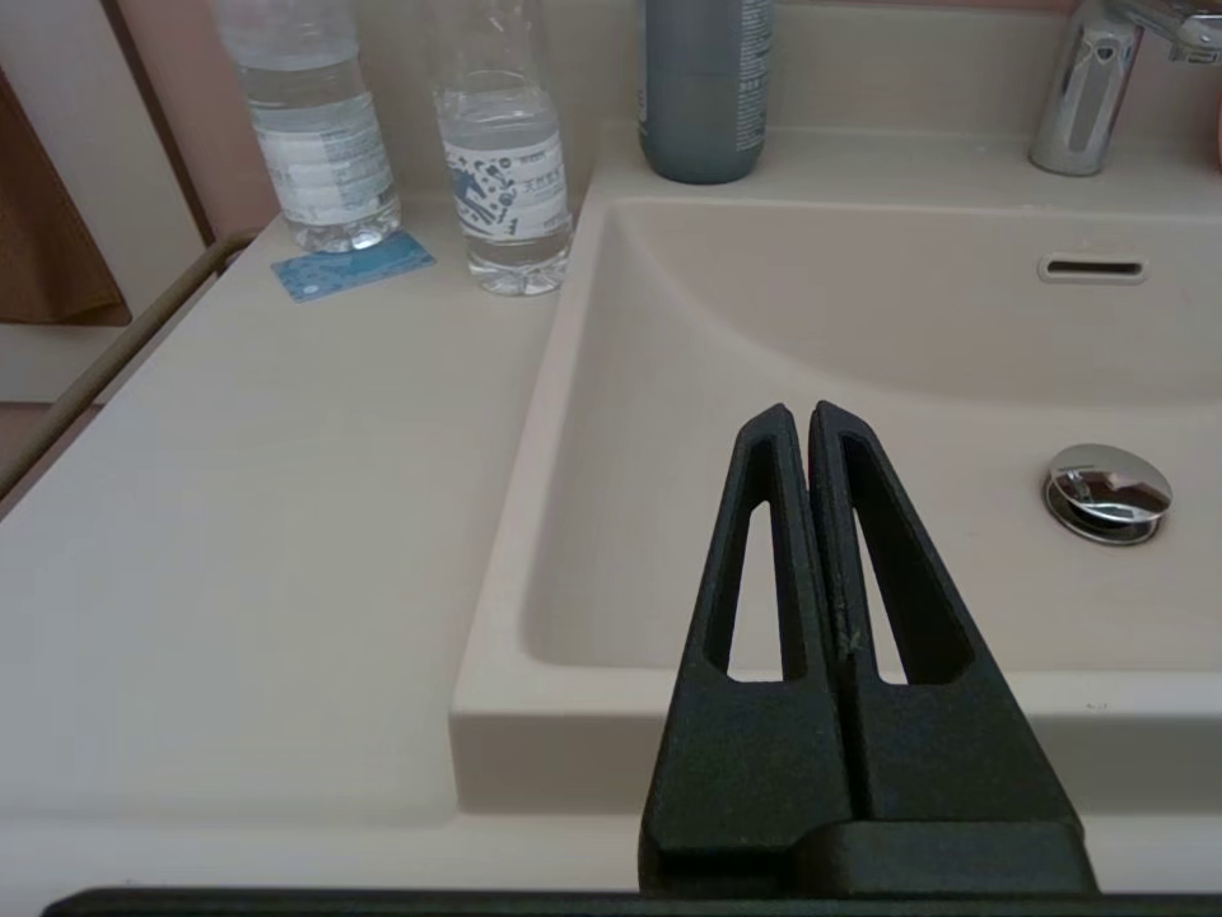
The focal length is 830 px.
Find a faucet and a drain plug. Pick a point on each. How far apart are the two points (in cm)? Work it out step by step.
Faucet: pixel (1109, 49), depth: about 45.8 cm
Drain plug: pixel (1109, 494), depth: about 45.2 cm
Gap in the image plane: about 24.9 cm
Depth gap = 45.8 - 45.2 = 0.6 cm
Distance = sqrt(gap in the image plane^2 + depth gap^2) = sqrt(24.9^2 + 0.6^2) = 24.9 cm
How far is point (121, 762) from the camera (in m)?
0.27
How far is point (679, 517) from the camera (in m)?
0.38
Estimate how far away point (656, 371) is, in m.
0.45
